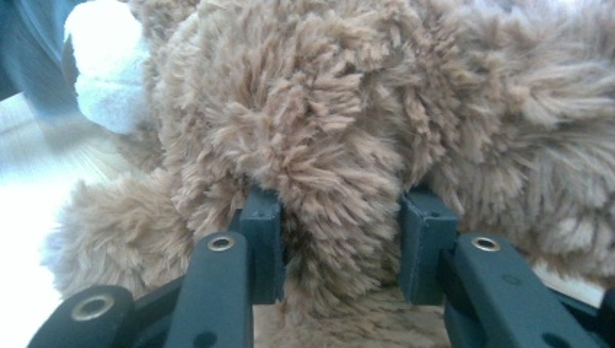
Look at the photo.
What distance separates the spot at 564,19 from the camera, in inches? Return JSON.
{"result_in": 3.0}
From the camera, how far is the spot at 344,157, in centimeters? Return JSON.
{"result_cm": 8.5}
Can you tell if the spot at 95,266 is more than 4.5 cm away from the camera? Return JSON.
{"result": true}
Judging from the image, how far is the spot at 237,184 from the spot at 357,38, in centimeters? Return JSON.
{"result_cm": 5.3}
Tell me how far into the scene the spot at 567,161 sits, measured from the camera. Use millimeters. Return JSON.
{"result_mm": 78}
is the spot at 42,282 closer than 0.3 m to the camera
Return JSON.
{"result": true}
